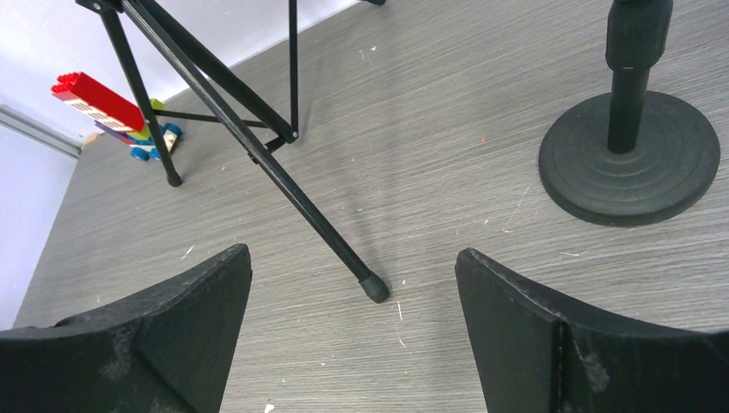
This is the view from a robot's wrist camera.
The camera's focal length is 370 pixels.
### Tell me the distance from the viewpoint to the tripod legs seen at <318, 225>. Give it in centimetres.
30.2 centimetres, roughly.

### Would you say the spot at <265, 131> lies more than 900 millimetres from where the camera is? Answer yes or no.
No.

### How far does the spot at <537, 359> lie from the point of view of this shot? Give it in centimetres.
8.3 centimetres from the camera.

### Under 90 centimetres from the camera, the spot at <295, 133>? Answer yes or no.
Yes.

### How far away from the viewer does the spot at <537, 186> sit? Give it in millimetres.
Somewhere near 299 millimetres.

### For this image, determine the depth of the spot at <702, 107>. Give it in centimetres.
That's 26.5 centimetres.

